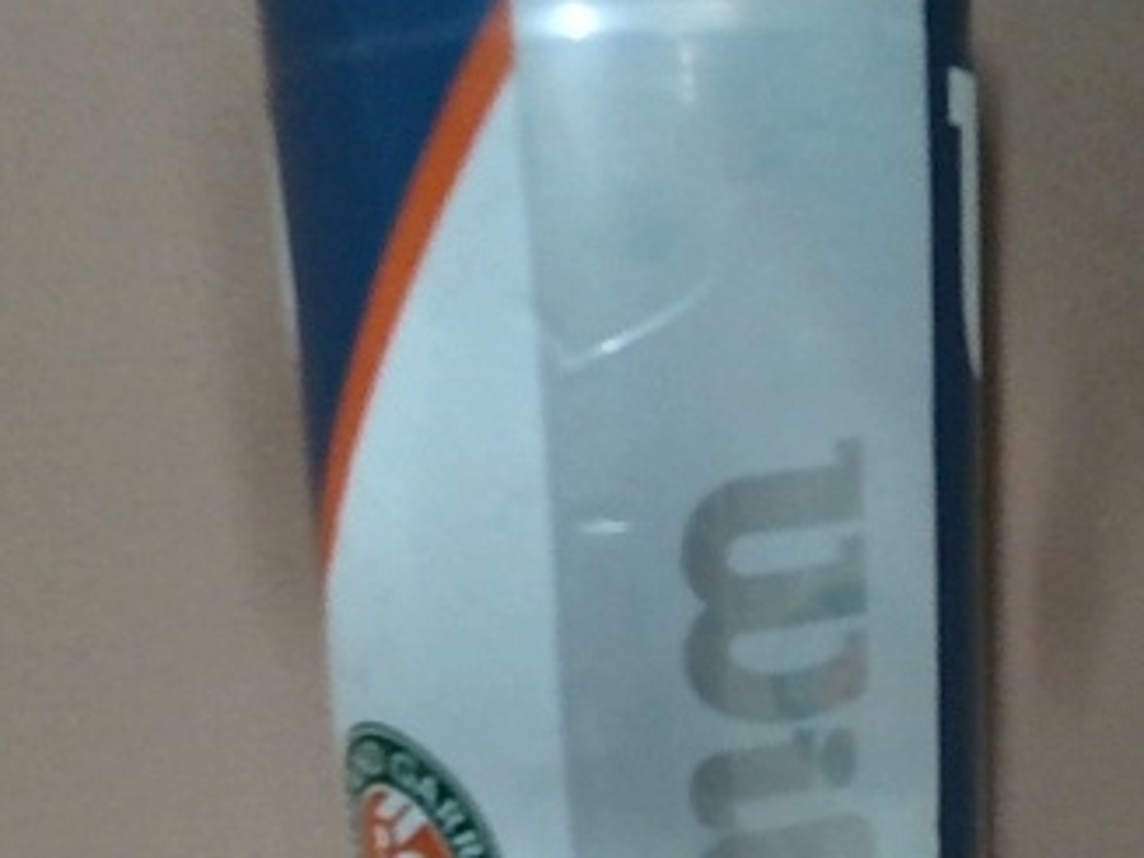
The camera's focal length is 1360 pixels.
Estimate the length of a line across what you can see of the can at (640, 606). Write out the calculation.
Actual span ≈ 6.7 cm
Edges: (325, 613), (983, 600)
Span in pixels = √((983 − 325)² + (613 − 600)²) = 658 px
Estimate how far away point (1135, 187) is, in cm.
17.7
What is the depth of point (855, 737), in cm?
12.9
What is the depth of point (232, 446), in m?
0.192
